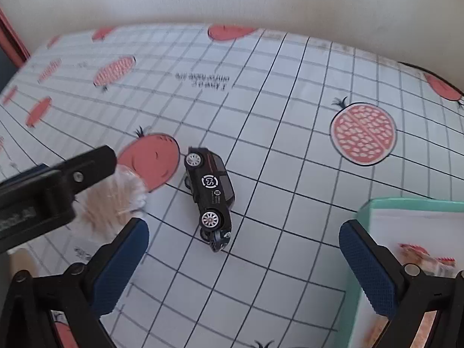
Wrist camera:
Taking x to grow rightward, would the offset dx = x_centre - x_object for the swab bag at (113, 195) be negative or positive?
Positive.
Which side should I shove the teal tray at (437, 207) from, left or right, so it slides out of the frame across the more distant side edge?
Right.
